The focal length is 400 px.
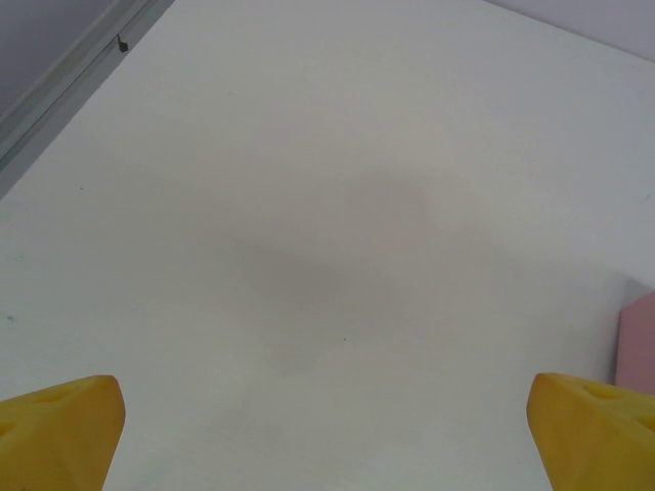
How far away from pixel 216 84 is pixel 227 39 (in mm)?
64

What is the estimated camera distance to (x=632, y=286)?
34.7cm

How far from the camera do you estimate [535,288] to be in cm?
33.4

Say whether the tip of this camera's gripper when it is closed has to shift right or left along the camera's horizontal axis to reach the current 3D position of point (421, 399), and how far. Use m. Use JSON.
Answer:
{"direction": "right", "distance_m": 0.068}

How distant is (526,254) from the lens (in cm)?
34.7

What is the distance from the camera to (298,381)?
27.9 cm

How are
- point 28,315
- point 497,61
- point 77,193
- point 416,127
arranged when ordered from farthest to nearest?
point 497,61, point 416,127, point 77,193, point 28,315

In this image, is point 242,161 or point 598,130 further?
point 598,130

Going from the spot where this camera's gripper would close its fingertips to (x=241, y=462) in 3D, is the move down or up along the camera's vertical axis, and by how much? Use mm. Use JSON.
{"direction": "down", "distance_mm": 104}

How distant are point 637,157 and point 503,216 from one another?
0.613ft

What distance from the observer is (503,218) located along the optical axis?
1.181 ft

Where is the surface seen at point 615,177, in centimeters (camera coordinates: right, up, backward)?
(29.4, 6.8, -40.0)

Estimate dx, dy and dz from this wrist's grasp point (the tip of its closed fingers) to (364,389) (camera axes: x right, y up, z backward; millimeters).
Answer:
(27, -67, -189)

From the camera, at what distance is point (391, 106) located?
0.400 meters

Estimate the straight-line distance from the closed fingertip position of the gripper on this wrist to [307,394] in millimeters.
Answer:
196

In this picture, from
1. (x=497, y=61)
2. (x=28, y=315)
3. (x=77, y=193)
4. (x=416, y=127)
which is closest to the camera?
(x=28, y=315)

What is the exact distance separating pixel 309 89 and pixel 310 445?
0.315m

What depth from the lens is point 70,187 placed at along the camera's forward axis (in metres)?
0.317

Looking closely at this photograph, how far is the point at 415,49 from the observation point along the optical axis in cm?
44.1

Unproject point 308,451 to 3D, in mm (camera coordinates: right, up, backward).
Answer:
(-10, -135, -261)

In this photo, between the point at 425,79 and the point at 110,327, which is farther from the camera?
the point at 425,79

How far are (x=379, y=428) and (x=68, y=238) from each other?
0.872 feet

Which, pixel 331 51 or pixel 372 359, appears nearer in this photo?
pixel 372 359

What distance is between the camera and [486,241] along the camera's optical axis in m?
0.347

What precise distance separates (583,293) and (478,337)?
0.361 ft

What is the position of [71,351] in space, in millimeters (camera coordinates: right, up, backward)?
(-170, -71, -267)

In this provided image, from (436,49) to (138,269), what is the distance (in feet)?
1.262
